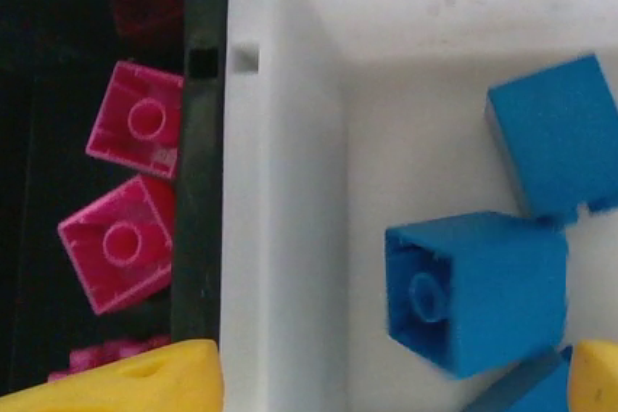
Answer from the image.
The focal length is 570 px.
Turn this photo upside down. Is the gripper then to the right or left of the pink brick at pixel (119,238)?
left
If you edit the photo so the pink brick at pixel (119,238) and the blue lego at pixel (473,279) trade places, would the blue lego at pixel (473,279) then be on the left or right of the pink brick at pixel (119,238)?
left
